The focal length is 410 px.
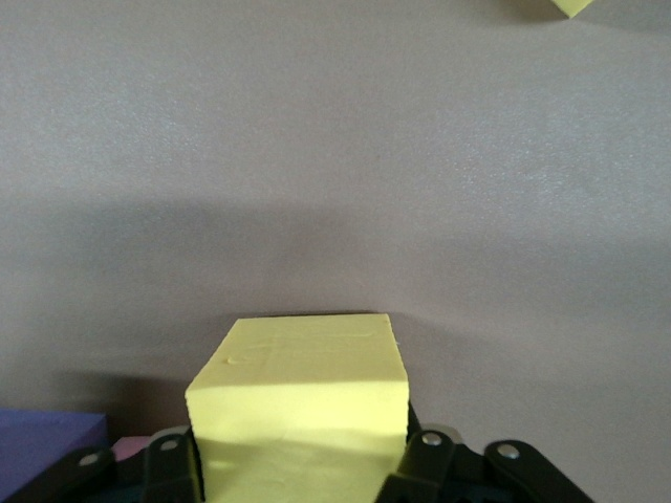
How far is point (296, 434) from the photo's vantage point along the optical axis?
10.9 centimetres

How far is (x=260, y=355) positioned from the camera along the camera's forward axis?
12.8cm

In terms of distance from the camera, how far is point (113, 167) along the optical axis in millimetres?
174

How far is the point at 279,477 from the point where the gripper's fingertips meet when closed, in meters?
0.053

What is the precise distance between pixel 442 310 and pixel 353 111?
0.300 ft

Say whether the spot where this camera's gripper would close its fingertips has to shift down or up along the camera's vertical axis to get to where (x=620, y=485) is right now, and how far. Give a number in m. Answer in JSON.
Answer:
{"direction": "down", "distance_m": 0.044}

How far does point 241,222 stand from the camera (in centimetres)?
17.3

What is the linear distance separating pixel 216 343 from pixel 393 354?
9.1cm

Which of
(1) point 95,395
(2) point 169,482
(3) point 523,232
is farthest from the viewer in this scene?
(1) point 95,395

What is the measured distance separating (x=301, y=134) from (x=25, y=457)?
0.549 feet

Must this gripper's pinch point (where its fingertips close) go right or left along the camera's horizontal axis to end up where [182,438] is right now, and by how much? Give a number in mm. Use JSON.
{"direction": "left", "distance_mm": 33}

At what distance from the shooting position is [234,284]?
0.177 meters

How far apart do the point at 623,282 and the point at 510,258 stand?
0.048m

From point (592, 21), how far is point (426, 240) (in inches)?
4.17

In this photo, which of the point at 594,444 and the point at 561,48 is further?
the point at 594,444

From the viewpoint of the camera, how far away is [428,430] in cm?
11.7

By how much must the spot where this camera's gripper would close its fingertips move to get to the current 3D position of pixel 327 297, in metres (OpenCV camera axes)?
(0.006, -0.041, 0.012)

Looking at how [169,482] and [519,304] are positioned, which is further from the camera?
[519,304]

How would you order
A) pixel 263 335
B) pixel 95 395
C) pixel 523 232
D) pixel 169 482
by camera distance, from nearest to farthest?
1. pixel 169 482
2. pixel 263 335
3. pixel 523 232
4. pixel 95 395

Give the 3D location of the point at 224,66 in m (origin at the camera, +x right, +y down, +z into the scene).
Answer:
(-0.047, -0.077, 0.166)

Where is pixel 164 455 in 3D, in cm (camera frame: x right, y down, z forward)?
(-4.6, 5.4, 10.7)

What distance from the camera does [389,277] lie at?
17.3cm

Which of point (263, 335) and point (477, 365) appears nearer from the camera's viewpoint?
point (263, 335)

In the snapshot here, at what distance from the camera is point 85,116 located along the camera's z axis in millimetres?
172

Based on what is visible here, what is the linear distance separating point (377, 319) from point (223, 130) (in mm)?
100

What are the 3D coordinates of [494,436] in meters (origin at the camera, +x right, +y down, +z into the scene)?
(0.070, 0.082, 0.181)

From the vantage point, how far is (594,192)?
16.4cm
